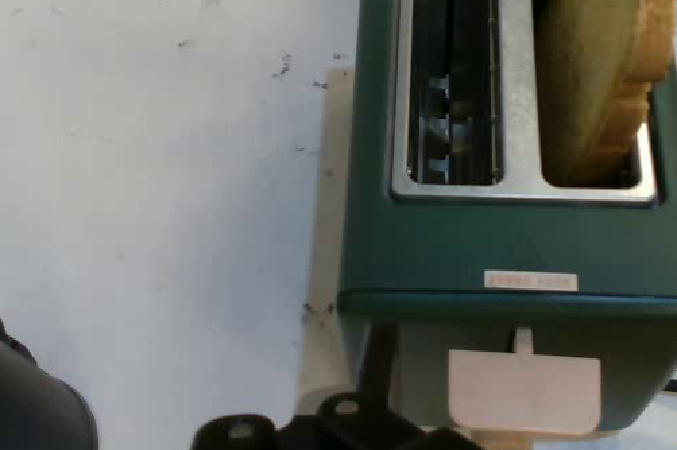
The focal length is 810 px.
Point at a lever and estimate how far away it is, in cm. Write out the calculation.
Location: (522, 392)
Edge pixels: (448, 383), (600, 383)
Apparent size = 600 - 448 = 152 px
True size ~ 5.0 cm
Distance = focal length * true size / apparent size = 810 * 5.0 / 152 = 26.6 cm
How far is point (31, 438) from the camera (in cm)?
34.0
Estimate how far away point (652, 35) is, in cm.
26.5
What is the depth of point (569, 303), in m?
0.27
